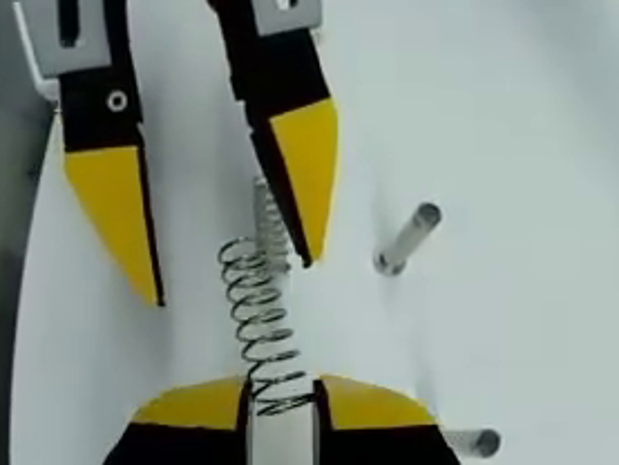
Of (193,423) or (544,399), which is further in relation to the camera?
(544,399)

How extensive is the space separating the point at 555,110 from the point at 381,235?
0.587 ft

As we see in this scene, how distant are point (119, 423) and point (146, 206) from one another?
0.413 ft

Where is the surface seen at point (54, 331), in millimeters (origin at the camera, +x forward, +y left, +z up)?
(203, 121, -51)

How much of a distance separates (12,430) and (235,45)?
200 mm

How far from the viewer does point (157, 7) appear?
29.6 centimetres

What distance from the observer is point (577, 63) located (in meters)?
0.337

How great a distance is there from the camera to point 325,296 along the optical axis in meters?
0.231

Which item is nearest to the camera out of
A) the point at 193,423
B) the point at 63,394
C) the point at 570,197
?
the point at 193,423

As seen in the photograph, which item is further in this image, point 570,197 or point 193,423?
point 570,197

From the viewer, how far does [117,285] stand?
21.8cm

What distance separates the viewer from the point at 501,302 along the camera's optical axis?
0.242 meters

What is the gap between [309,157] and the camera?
132 mm

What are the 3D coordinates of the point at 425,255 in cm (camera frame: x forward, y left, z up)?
(24.7, -6.2, -1.3)

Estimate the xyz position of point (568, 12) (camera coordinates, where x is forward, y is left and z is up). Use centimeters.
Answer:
(37.0, -25.4, 20.0)

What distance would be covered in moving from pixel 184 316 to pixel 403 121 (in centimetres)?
17.1

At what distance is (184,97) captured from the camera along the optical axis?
26.8cm

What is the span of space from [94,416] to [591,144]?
0.355 m

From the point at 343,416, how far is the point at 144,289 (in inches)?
2.54

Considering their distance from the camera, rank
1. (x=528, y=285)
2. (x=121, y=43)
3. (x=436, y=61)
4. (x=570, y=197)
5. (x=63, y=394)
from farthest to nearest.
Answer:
(x=436, y=61)
(x=570, y=197)
(x=528, y=285)
(x=63, y=394)
(x=121, y=43)

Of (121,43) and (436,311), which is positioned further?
(436,311)

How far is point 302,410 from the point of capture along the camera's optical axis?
20.7cm

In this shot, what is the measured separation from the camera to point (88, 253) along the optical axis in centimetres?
22.2
